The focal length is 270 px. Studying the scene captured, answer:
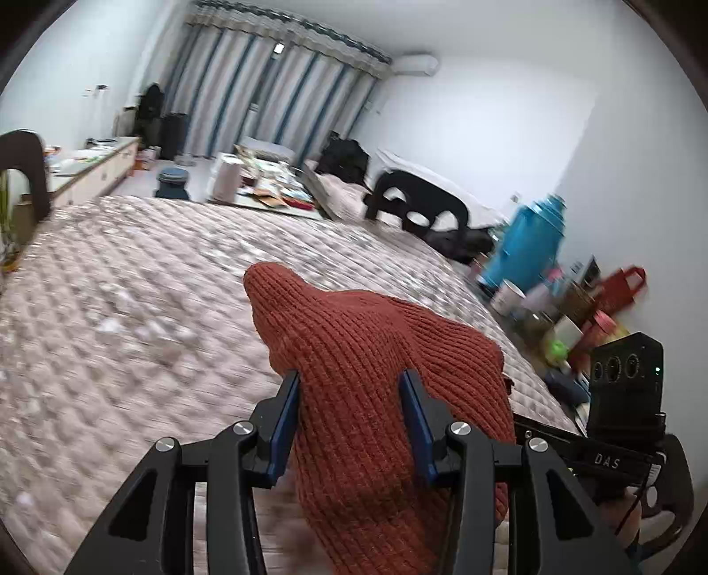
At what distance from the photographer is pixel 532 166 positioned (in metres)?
1.603

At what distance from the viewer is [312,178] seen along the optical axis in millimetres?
2733

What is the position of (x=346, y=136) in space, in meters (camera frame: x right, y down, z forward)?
(-0.042, -2.646, 3.721)

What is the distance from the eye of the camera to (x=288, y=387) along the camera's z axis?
101 mm

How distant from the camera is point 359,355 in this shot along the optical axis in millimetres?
119

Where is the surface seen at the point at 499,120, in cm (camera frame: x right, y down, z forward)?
(138.4, -169.6, 178.9)

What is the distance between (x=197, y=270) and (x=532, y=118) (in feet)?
8.581

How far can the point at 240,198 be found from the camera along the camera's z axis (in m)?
1.236

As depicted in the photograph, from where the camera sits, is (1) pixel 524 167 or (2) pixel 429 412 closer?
(2) pixel 429 412

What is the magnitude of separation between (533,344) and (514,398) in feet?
0.967

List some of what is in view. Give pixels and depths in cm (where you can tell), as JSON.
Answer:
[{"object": "quilted bedspread", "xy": [133, 288], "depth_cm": 23.0}, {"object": "rust-red knitted garment", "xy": [363, 363], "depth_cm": 11.7}, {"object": "cluttered low table", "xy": [266, 186]}, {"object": "blue thermos jug", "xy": [527, 239], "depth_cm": 62.7}]

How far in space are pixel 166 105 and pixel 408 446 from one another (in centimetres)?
435.1

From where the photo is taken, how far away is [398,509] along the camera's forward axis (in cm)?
8.3

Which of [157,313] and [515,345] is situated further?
[515,345]

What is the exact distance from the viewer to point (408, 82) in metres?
2.812

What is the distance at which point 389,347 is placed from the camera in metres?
0.127

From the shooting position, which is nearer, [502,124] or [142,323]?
[142,323]

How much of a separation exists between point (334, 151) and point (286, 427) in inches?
130.59
